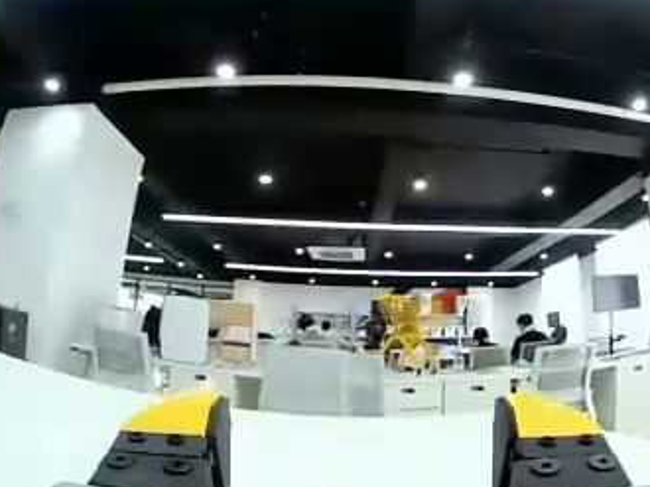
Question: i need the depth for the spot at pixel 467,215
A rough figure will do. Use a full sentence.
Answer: The distance from the camera to the spot at pixel 467,215 is 209 in.

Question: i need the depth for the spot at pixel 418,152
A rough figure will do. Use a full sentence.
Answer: The distance from the camera to the spot at pixel 418,152 is 158 in.

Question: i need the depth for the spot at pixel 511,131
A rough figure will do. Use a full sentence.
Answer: The distance from the camera to the spot at pixel 511,131 is 126 in.

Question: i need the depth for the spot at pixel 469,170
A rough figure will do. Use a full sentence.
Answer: The distance from the camera to the spot at pixel 469,170 is 167 in.

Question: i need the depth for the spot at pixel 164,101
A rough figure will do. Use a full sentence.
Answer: The distance from the camera to the spot at pixel 164,101 is 133 in.

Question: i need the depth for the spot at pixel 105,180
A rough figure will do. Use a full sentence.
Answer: The distance from the camera to the spot at pixel 105,180 is 120 in.

